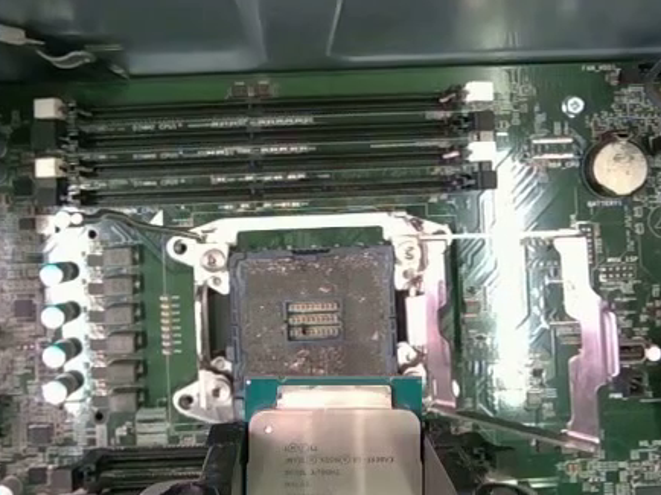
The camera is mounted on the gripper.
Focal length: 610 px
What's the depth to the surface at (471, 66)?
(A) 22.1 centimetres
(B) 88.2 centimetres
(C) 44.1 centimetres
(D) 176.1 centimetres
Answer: A
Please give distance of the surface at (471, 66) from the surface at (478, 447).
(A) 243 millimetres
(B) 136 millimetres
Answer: B
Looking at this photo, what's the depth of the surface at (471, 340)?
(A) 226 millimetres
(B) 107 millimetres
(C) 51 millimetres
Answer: A
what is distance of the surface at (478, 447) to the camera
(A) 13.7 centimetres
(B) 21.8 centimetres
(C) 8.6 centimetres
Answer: B
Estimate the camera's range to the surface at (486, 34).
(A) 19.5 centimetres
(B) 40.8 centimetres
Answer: A
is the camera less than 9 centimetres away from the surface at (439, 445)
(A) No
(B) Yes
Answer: A
